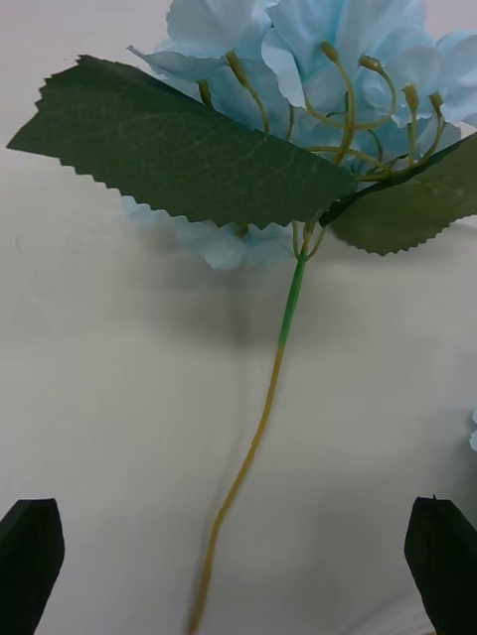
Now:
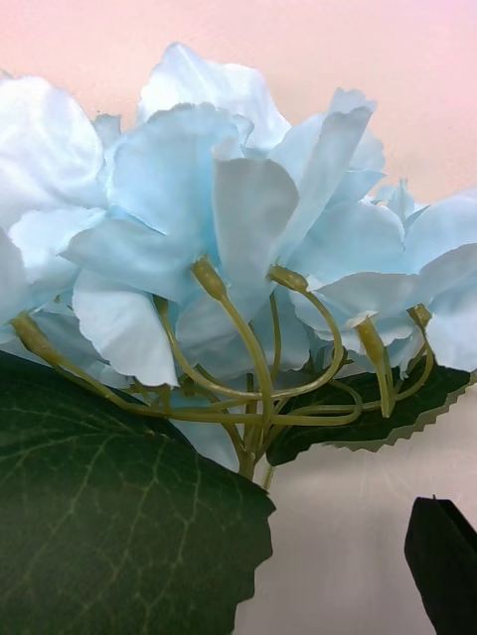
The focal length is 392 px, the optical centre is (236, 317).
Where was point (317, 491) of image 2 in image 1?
[342, 275]
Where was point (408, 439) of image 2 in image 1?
[406, 251]
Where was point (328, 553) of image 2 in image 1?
[345, 316]
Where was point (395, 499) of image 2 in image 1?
[393, 289]
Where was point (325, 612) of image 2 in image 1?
[339, 354]
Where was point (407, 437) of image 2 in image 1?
[406, 248]
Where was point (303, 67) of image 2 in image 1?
out of view
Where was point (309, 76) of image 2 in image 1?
out of view
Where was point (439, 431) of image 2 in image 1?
[428, 249]
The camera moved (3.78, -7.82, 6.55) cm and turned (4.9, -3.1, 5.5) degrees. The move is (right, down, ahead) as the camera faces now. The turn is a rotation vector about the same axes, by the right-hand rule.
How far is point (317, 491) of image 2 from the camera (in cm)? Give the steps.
Match in image 1: (342, 275)
Lens distortion: small
Corrected for the turn = (342, 275) rotated by (-4.9, 3.1, -5.5) degrees = (361, 297)
Disparity in y = 297 − 491 = -194 px
Pixels from centre = 297 − 317 = -20 px
Depth = (focal length × move down − pixels from centre × move ahead) ÷ disparity = (392 × (-7.82) − (-20) × 6.55) ÷ (-194) = (-3065.44 − (-131)) ÷ (-194) = -2934.44 ÷ (-194) = 15.1 cm
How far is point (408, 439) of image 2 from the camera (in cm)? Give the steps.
Match in image 1: (406, 251)
Lens distortion: small
Corrected for the turn = (406, 251) rotated by (-4.9, 3.1, -5.5) degrees = (424, 267)
Disparity in y = 267 − 439 = -172 px
Pixels from centre = 267 − 317 = -50 px
Depth = (focal length × move down − pixels from centre × move ahead) ÷ disparity = (392 × (-7.82) − (-50) × 6.55) ÷ (-172) = (-3065.44 − (-327.5)) ÷ (-172) = -2737.94 ÷ (-172) = 15.9 cm
